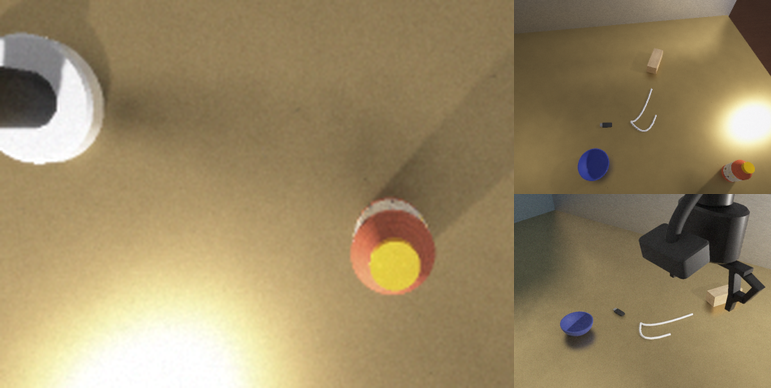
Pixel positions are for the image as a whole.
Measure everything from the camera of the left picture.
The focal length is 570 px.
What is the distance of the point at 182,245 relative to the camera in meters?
0.477

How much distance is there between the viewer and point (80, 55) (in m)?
0.476

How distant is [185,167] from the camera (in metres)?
0.469

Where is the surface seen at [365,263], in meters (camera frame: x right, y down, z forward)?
(0.069, 0.044, 0.351)

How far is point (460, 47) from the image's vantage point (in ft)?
1.365

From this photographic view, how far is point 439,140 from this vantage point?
426mm

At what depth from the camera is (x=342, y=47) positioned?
17.10 inches

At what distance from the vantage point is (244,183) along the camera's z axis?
0.461 metres

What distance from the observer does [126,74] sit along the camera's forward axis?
470 millimetres
